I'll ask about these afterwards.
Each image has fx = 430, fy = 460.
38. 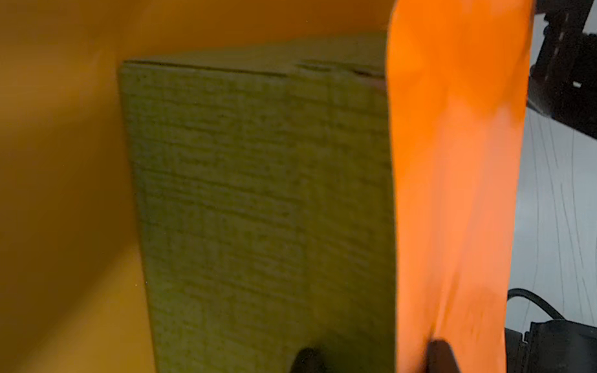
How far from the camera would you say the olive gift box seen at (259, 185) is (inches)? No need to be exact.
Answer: 3 in
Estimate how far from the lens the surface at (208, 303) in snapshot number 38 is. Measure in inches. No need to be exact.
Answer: 4 in
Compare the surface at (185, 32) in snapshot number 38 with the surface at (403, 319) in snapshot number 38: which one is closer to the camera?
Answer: the surface at (403, 319) in snapshot number 38
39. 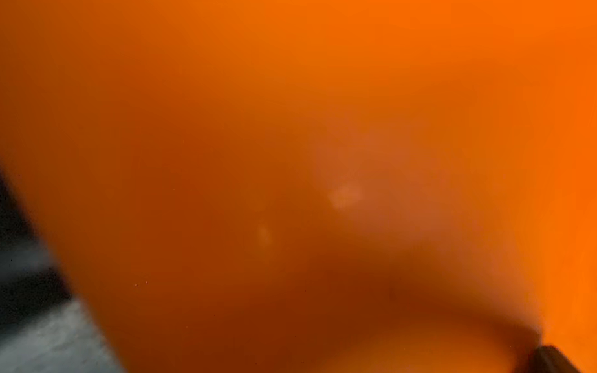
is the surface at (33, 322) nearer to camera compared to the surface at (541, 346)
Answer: no
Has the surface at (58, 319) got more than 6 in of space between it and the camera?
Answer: no
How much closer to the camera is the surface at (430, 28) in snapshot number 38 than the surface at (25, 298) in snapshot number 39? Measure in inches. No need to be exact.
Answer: 2 in
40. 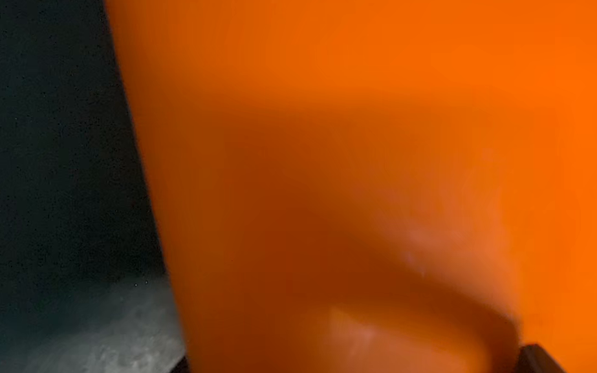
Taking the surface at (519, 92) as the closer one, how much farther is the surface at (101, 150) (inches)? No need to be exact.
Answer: 2 in
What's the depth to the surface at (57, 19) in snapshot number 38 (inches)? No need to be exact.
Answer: 3 in
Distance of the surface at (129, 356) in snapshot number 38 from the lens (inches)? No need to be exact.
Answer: 5 in
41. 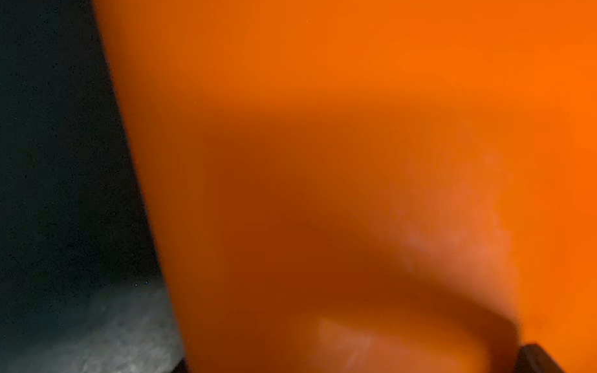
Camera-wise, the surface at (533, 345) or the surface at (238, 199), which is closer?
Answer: the surface at (238, 199)
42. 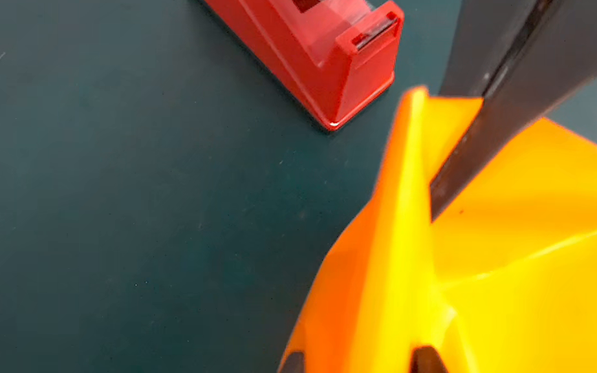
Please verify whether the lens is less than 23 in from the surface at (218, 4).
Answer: yes
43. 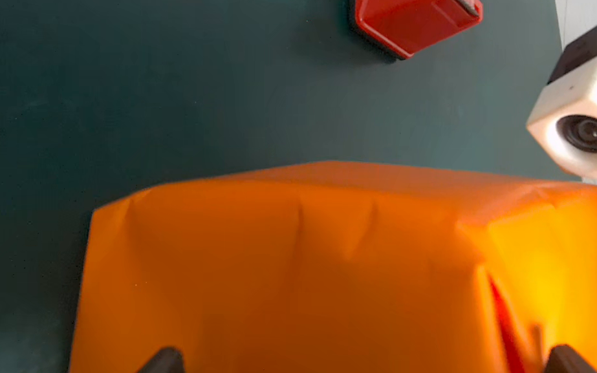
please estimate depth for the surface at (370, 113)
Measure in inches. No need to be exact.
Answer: 11 in
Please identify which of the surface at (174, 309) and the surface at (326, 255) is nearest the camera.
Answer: the surface at (326, 255)
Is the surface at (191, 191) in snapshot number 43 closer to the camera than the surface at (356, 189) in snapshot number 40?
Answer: no
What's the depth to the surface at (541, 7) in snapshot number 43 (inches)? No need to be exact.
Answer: 22 in
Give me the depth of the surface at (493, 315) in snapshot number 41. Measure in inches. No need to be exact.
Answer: 3 in
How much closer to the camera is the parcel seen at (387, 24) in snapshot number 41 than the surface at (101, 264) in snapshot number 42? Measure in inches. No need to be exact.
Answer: 7 in
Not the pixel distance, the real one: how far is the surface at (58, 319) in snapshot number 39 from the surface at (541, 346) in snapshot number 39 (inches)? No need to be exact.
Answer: 4 in
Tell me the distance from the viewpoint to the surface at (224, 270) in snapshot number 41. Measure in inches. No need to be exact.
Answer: 3 in
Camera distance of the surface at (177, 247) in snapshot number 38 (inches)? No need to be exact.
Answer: 4 in
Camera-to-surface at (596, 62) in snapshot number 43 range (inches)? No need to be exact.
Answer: 5 in
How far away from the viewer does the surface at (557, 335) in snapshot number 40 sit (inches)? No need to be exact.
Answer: 4 in
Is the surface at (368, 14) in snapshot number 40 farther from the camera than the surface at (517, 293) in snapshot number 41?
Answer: no
